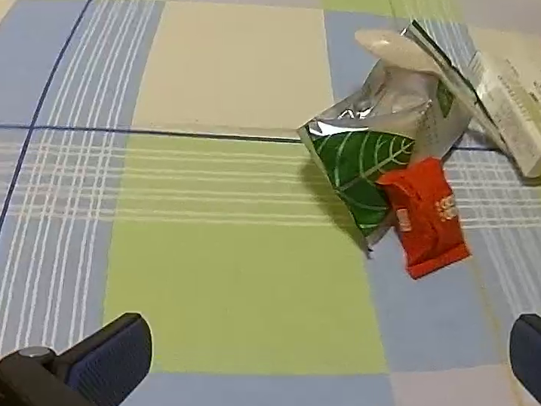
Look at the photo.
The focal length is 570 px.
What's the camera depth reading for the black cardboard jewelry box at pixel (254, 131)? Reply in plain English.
This photo doesn't show any black cardboard jewelry box.
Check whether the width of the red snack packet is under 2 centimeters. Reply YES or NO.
NO
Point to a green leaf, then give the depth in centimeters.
(370, 156), 32.0 centimeters
